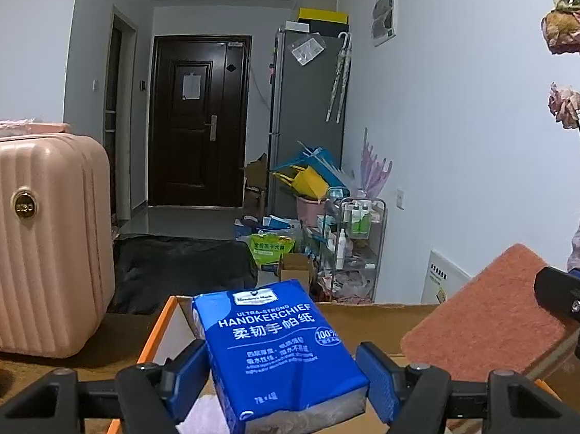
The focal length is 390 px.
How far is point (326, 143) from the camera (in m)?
2.830
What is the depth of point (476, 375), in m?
0.172
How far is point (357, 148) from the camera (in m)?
2.439
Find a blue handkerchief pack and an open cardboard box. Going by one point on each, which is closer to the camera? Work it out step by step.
Blue handkerchief pack: at (276, 354), depth ≈ 13.7 cm
Open cardboard box: at (163, 323), depth ≈ 33.0 cm
Depths: 13.7 < 33.0
Closer to the camera: blue handkerchief pack
